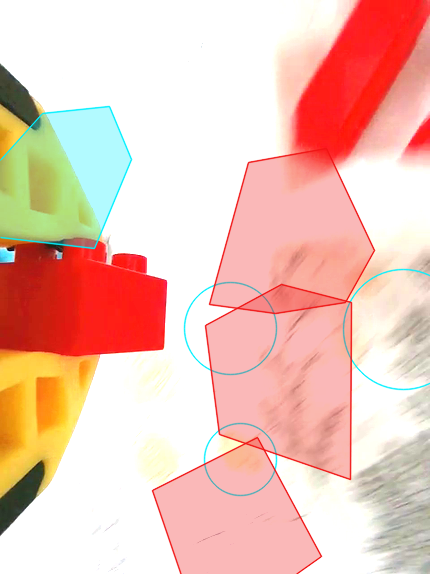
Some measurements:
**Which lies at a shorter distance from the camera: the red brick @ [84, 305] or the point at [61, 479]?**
The nearer to the camera, of the red brick @ [84, 305] and the point at [61, 479], is the red brick @ [84, 305].

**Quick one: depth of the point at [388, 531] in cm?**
The distance between the camera and the point at [388, 531] comes out to 13.7 centimetres.

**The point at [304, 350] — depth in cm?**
The point at [304, 350] is at a depth of 15.1 centimetres.

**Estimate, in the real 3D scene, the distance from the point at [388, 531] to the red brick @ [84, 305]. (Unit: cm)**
The distance of the point at [388, 531] from the red brick @ [84, 305] is about 14.9 centimetres.

